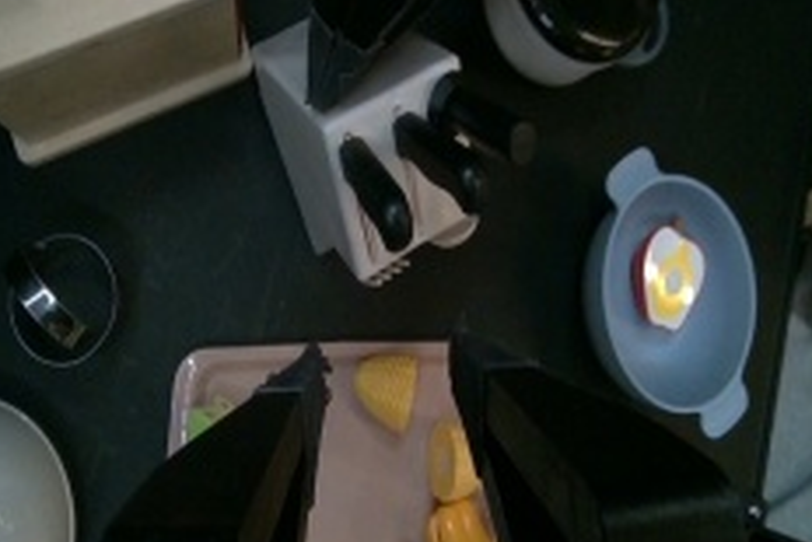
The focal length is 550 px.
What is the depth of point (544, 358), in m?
0.434
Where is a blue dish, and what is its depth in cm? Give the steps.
Position in the image: (670, 368)
Edge pixels: (586, 293), (754, 293)
Size in the image = 754 - 586 = 168 px
True size ≈ 13.5 cm
Depth = focal length · true size / size in the image = 550 · 13.5 / 168 = 44.2 cm
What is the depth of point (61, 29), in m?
0.280
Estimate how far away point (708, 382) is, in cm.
41.3
